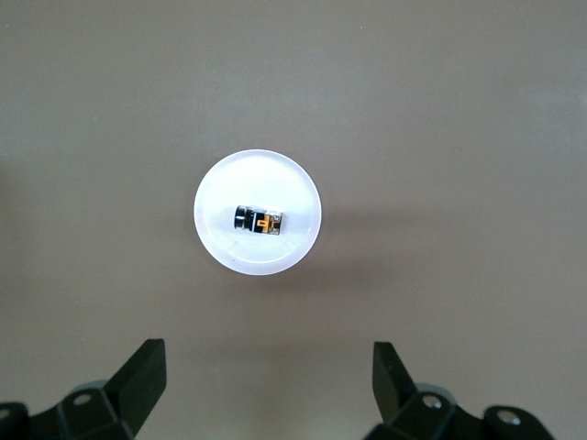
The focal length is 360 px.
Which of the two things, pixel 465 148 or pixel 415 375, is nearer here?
pixel 465 148

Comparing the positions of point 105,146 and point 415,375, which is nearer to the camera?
point 105,146

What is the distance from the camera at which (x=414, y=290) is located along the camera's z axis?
1.820 ft

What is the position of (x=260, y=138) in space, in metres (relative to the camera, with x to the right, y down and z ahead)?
(-0.051, -0.121, 0.521)

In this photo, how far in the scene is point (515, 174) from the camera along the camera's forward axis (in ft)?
1.741

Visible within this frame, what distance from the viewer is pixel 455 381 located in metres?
0.575

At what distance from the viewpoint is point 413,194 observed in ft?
1.752

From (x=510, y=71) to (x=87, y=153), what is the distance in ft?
2.067

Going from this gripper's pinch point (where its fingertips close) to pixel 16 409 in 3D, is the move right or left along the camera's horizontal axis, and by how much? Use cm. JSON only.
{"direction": "left", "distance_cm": 8.4}

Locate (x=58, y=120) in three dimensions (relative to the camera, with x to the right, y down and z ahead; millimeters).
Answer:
(-348, -148, 515)

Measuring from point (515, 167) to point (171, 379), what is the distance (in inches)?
24.90

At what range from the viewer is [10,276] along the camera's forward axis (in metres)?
0.548

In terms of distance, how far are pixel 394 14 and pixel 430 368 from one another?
21.39 inches

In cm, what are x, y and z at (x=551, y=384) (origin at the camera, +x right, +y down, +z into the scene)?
(42.0, 26.8, 57.7)

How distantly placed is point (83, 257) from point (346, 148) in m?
0.434

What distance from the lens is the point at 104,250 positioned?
1.784 feet

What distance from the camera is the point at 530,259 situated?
0.549m

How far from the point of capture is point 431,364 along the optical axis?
1.875 feet

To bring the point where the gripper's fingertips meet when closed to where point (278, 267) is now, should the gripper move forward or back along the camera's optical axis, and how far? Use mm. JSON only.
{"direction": "forward", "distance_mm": 372}

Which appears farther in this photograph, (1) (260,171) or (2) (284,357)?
(2) (284,357)

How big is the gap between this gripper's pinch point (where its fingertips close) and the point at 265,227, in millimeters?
343

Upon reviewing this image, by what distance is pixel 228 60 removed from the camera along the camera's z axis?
19.84 inches

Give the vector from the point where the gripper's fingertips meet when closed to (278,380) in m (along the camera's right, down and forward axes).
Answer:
(-0.017, 0.200, 0.412)

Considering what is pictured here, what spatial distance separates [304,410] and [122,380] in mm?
538

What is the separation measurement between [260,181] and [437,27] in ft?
1.097
